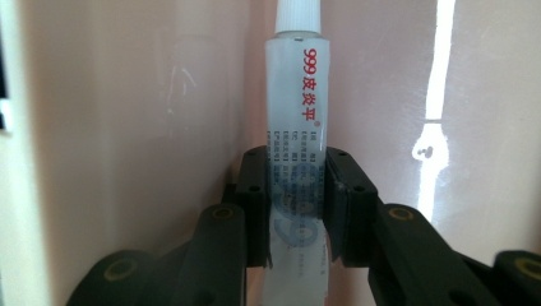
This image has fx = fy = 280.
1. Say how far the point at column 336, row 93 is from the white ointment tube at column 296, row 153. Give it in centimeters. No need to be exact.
I get 7 cm.
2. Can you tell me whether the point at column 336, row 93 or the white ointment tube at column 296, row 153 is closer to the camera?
Closer: the white ointment tube at column 296, row 153
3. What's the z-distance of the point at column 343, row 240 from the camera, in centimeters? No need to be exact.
Estimated at 8 cm.
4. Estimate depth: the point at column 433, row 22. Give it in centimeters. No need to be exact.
Looks like 13 cm.
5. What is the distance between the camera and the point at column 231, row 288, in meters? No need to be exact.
Roughly 0.05 m.
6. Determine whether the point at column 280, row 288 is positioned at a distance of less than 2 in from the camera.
no
